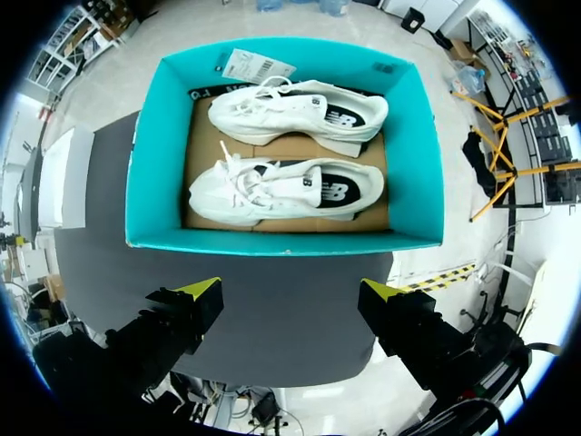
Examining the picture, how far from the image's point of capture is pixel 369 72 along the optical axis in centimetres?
23.8

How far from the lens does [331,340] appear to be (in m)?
0.347

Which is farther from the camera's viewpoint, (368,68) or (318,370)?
(318,370)

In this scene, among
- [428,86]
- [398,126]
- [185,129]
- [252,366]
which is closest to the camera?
[398,126]

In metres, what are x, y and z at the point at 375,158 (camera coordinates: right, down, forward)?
(0.160, -0.107, 0.334)

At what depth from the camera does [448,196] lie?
3.760 ft

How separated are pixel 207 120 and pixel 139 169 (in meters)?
0.186

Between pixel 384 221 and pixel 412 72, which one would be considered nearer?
pixel 412 72

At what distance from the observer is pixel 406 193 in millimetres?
270

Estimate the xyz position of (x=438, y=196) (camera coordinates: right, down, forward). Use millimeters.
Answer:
(188, -23, 195)

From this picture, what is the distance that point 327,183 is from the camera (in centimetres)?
29.0

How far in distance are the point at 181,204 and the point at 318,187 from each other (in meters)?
0.253

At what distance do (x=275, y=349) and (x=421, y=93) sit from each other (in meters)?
0.545

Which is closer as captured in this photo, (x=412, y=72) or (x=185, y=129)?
(x=412, y=72)

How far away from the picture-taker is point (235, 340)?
1.110 feet

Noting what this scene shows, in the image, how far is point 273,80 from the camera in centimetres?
27.8

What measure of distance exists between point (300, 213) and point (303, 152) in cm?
14.7

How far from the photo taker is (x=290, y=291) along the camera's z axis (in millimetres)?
341

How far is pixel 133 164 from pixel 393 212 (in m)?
0.413

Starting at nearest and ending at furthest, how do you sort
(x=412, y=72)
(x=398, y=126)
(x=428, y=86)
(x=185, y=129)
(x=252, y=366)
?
(x=412, y=72), (x=398, y=126), (x=185, y=129), (x=252, y=366), (x=428, y=86)

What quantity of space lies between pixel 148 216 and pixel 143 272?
217 millimetres

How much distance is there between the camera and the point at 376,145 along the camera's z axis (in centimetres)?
33.3

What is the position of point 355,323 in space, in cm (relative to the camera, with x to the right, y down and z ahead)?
(13.6, 23.5, 34.9)
